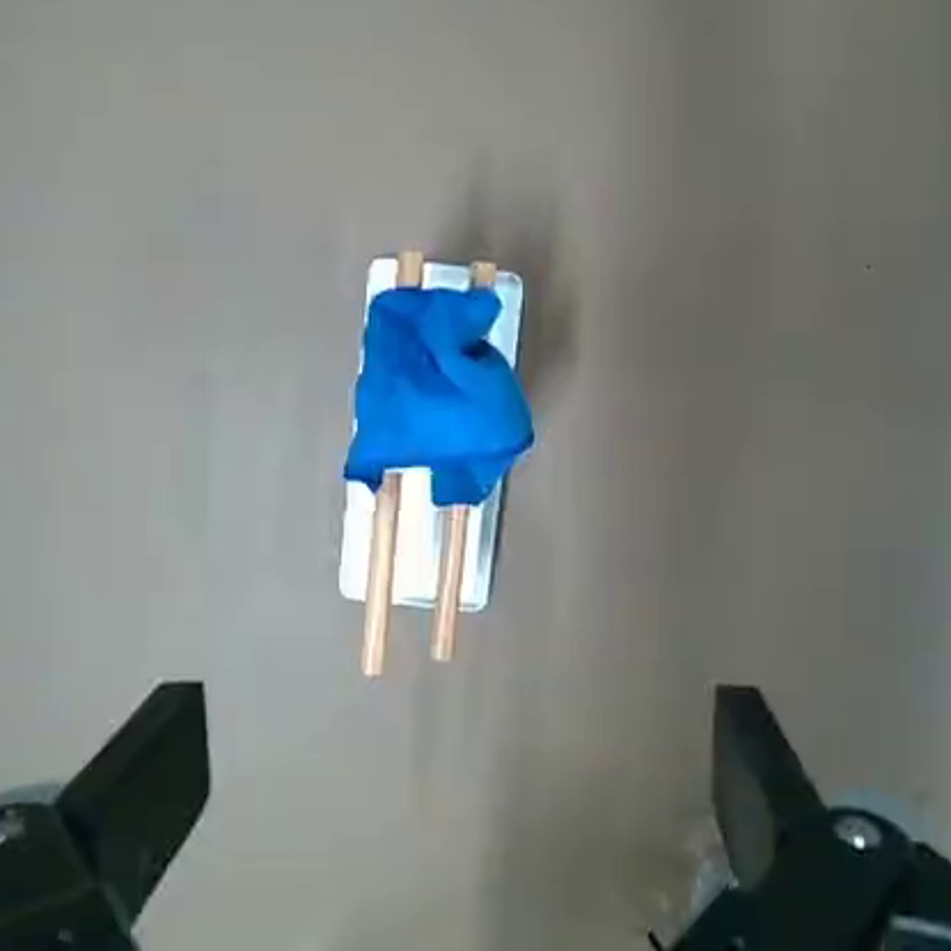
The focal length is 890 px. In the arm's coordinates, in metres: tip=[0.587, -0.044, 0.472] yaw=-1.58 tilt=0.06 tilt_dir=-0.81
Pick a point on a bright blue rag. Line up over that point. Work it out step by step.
Bright blue rag: pixel (441, 399)
Where the gripper would land: (480, 466)
Offset right in the picture ~ -0.018 m
Offset up in the picture ~ 0.035 m
Picture right, in the arm's axes = (cos(yaw), sin(yaw)) = (cos(-1.58), sin(-1.58)) = (-0.009, -1.000)
Picture up, in the arm's axes = (-sin(yaw), cos(yaw)) = (1.000, -0.009)
Move = offset right * picture right + offset up * picture up = -0.018 * (-0.009, -1.000) + 0.035 * (1.000, -0.009) = (0.035, 0.018) m
Goal = tip + move = (0.587, -0.044) + (0.035, 0.018) = (0.622, -0.026) m
Distance to move = sqrt(0.035**2 + 0.018**2) = 0.039 m
Lined up already (within 0.02 m)? 0.039 >= 0.02, so no
